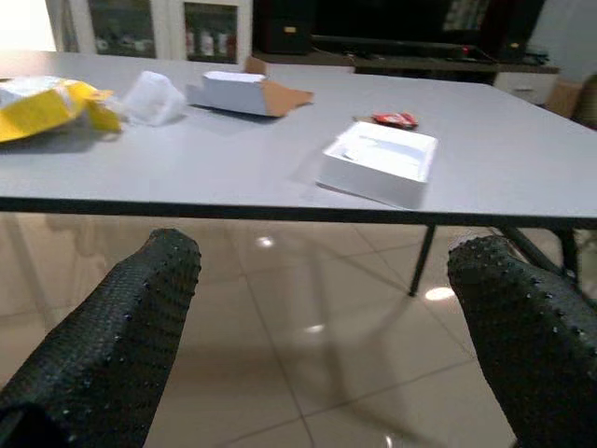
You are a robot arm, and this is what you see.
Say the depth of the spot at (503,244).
8.8 centimetres.
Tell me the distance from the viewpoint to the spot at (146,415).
7.1 centimetres.
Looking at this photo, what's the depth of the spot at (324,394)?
96.9 centimetres.
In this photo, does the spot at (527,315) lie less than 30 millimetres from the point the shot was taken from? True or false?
False.
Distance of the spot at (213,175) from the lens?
40.5 centimetres.
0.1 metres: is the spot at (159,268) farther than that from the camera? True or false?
False.
